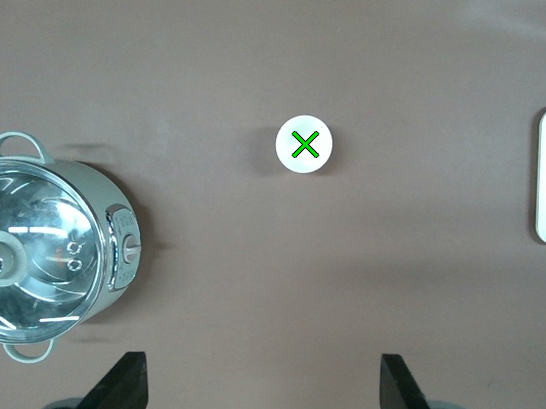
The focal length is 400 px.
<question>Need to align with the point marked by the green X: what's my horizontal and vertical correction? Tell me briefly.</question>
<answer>Slide 1.3 inches to the right and 5.6 inches up.</answer>
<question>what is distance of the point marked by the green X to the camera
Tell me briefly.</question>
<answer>22.7 inches, roughly.</answer>
